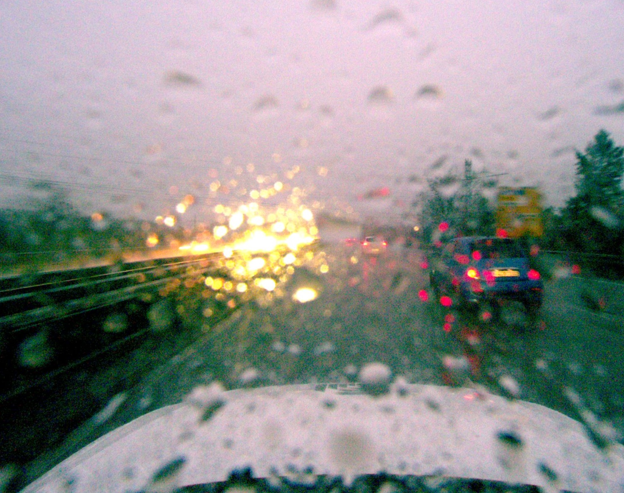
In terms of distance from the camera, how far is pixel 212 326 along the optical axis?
7.13m

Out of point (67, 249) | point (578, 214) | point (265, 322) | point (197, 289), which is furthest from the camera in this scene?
point (67, 249)

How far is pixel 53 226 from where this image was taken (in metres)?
31.8

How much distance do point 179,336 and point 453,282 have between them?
15.0ft

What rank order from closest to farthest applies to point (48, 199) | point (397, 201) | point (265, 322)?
point (265, 322), point (48, 199), point (397, 201)

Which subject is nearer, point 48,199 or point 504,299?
point 504,299

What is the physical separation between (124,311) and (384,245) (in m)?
22.7

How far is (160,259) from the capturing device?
9945 mm

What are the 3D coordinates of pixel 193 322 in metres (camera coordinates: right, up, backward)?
(-2.09, -1.33, -7.42)

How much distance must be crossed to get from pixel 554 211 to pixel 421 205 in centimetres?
2870

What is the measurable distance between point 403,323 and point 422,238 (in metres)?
47.9

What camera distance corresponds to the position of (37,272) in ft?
19.9

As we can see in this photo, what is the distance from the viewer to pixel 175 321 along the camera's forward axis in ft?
24.3

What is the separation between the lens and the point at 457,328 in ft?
21.7

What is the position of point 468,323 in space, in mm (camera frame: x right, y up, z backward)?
(2632, -1259, -6529)

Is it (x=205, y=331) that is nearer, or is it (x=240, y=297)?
(x=205, y=331)

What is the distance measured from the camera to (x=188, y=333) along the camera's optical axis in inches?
265

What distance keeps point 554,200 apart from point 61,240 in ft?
116

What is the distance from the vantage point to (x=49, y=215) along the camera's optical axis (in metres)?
31.3

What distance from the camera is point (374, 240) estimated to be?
27.1 m

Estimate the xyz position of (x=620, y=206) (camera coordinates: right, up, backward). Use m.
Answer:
(22.39, 2.88, -27.17)

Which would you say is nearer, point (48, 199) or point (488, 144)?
point (488, 144)

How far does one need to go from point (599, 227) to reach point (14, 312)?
28417mm
